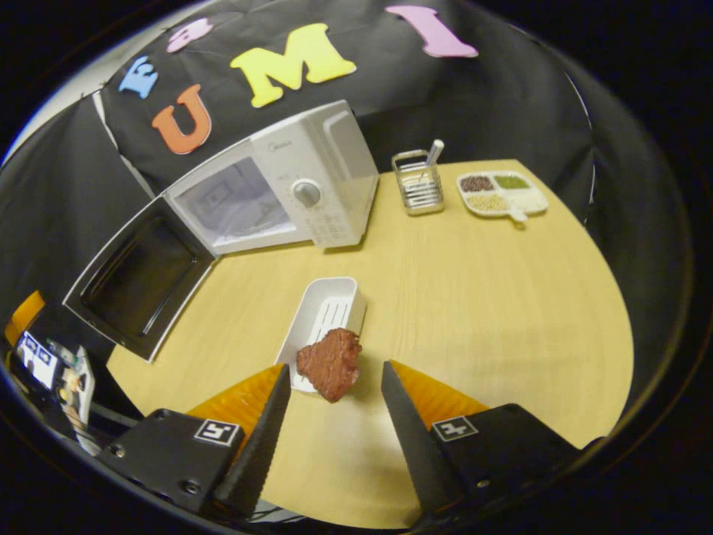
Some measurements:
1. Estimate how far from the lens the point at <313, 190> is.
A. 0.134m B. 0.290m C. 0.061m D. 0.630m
B.
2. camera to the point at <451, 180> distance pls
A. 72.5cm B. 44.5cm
B.
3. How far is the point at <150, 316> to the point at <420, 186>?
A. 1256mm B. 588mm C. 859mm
B.
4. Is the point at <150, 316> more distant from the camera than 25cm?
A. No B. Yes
B.
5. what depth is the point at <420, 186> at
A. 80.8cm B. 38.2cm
B.
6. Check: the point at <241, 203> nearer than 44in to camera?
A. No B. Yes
B.
